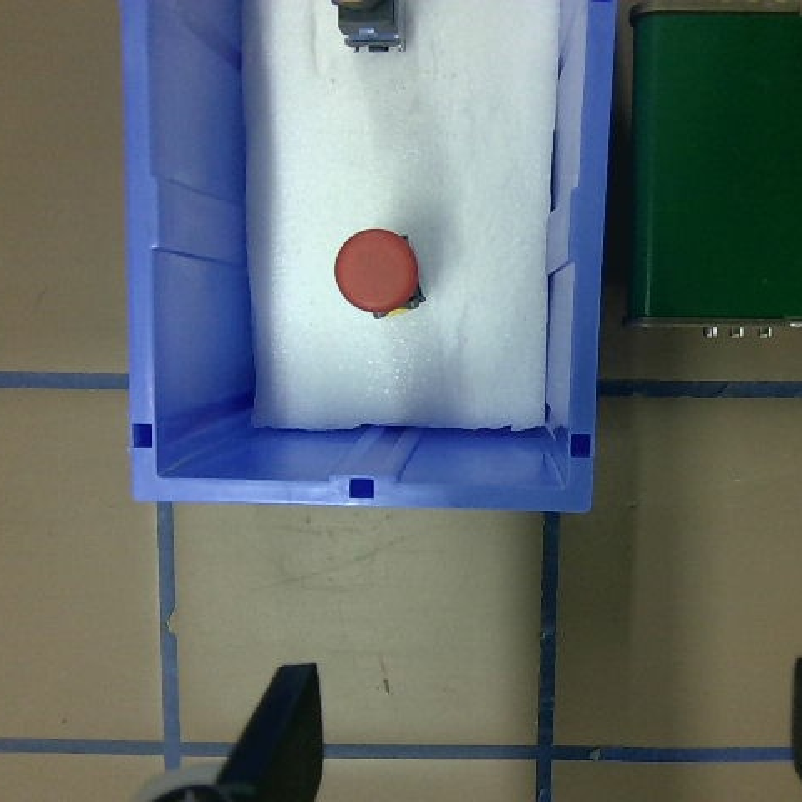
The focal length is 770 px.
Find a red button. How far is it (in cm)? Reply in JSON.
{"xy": [376, 271], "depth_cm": 35.1}
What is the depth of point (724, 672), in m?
0.492
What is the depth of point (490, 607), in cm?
48.5
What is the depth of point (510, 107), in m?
0.417
